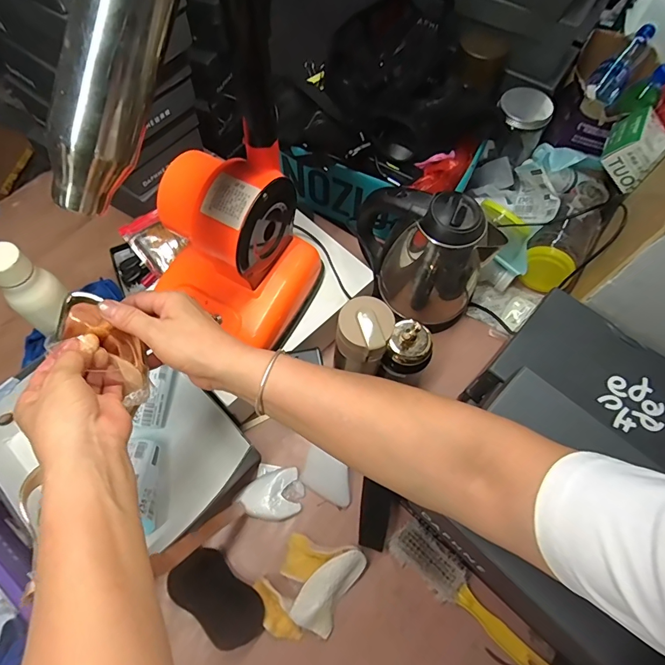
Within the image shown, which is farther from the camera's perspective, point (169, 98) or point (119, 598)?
point (169, 98)

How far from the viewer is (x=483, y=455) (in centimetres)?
29.6

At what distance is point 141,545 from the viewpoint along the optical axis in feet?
0.89

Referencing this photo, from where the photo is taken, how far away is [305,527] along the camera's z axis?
1.945ft

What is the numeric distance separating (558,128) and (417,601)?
0.88 metres

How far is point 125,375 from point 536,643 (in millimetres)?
573

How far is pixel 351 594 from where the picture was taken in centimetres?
55.9

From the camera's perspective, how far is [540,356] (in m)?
0.51

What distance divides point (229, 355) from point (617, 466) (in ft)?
0.91

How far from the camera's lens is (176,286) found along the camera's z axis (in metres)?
0.54

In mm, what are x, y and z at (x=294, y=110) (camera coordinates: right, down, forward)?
(-61, -353, 661)

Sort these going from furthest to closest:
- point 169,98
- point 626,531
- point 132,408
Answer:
1. point 169,98
2. point 132,408
3. point 626,531

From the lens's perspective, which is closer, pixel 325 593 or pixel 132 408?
pixel 132 408

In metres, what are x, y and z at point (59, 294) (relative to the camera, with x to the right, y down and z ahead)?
(-0.372, -0.053, 0.567)

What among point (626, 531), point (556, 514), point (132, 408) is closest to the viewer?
point (626, 531)

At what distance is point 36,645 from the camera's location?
0.708 feet

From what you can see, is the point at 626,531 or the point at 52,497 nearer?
the point at 626,531

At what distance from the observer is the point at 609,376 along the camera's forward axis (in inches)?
20.02

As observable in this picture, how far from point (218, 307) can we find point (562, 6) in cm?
71.2

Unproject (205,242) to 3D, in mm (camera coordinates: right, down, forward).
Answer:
(-146, -104, 480)

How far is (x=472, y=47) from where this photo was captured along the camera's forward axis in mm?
701

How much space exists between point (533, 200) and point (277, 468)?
64.1 cm

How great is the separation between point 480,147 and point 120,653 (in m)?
0.78
